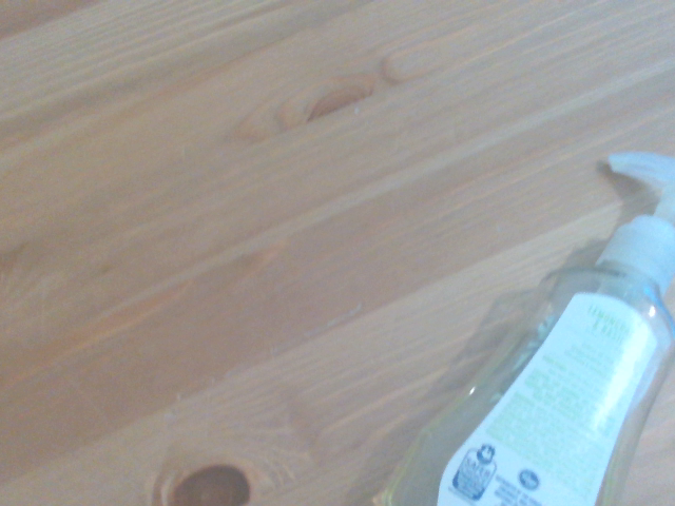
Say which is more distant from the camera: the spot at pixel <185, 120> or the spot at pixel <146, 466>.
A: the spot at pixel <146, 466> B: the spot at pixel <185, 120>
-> B: the spot at pixel <185, 120>
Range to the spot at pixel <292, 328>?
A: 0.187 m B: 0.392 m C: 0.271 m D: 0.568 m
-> C: 0.271 m
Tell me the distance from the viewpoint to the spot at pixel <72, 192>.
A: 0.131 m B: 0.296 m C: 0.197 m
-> B: 0.296 m
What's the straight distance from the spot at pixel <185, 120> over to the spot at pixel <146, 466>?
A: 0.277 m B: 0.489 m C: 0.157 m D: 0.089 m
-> C: 0.157 m
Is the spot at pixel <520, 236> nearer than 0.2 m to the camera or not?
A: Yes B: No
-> B: No
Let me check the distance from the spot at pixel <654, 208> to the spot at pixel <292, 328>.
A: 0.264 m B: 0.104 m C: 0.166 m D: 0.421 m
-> C: 0.166 m
